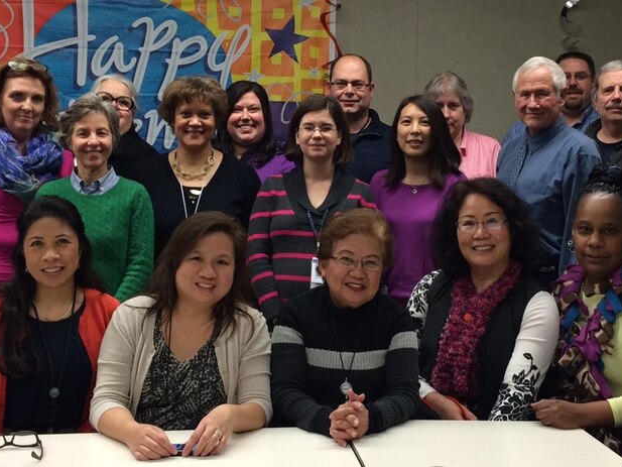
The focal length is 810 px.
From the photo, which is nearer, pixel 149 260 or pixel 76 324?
pixel 76 324

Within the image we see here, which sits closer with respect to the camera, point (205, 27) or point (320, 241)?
point (320, 241)

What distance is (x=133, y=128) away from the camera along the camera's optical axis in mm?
3620

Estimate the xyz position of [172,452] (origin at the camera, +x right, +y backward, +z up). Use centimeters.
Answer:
(-31, -184, -49)

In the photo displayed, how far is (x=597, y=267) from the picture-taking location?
2425 mm

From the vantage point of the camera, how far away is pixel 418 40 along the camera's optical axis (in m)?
4.79

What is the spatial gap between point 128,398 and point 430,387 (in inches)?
35.7

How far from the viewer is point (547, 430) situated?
83.2 inches

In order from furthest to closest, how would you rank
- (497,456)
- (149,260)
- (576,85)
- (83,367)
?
(576,85) → (149,260) → (83,367) → (497,456)

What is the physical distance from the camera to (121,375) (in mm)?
2140

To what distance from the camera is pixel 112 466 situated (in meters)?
1.77

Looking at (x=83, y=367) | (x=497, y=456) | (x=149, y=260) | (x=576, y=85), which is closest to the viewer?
(x=497, y=456)

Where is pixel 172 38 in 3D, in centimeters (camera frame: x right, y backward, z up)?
(-78, -462, 110)

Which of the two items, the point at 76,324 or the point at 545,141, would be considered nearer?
the point at 76,324

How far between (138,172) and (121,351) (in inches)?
45.7

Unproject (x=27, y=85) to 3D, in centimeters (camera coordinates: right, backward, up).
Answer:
(-104, -299, 54)

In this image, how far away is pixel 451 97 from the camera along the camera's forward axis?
12.0 ft

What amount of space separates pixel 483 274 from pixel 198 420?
3.28 feet

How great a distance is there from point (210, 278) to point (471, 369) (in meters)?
0.84

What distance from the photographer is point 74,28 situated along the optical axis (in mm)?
4549

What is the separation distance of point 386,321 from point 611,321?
657mm

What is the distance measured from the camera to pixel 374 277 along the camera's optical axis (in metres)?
2.29

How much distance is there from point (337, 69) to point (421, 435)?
2.05 meters
